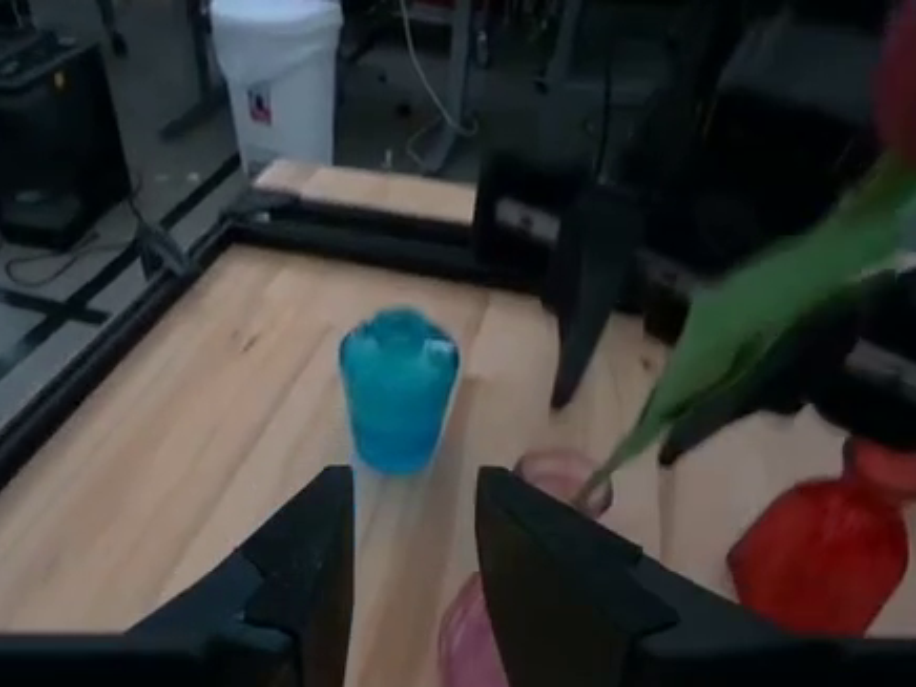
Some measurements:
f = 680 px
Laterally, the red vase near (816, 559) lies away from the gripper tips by 0.203 m right.
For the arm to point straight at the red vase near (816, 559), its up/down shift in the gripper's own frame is 0.131 m down.
